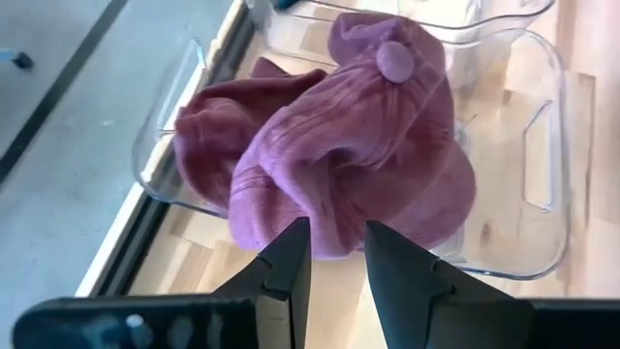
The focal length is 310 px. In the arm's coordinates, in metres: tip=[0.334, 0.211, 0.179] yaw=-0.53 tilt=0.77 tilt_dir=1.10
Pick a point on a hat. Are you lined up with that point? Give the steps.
Hat: at (358, 116)
Where the gripper would land if it went straight down: (337, 282)
Gap right in the image: about 0.010 m
Gap up in the image: about 0.057 m
Image right, in the arm's axes = (cos(yaw), sin(yaw)) = (cos(-0.53), sin(-0.53)) = (0.863, -0.506)
Image up, in the arm's axes = (-sin(yaw), cos(yaw)) = (0.506, 0.863)
Move = gap right * image right + gap up * image up = 0.010 * (0.863, -0.506) + 0.057 * (0.506, 0.863) = (0.037, 0.044) m
Goal = tip + move = (0.334, 0.211) + (0.037, 0.044) = (0.371, 0.255) m
Length of the move = sqrt(0.037^2 + 0.044^2) = 0.057 m
Lined up (within 0.02 m)? 0.057 >= 0.02, so no
